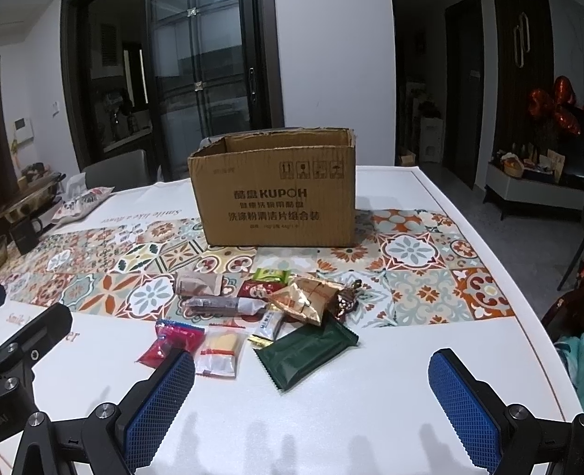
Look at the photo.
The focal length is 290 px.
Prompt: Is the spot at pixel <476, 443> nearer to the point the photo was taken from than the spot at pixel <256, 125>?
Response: Yes.

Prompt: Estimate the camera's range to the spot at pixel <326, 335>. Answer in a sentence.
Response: I'd estimate 26.4 centimeters.

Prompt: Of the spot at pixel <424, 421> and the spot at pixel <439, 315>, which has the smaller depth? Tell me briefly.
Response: Should be the spot at pixel <424, 421>.

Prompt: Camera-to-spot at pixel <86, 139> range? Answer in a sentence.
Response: I'd estimate 165.8 centimeters.

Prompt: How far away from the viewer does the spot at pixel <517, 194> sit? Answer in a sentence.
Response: I'd say 176.8 centimeters.

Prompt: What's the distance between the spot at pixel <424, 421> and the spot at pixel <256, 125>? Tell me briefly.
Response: 163.3 centimeters

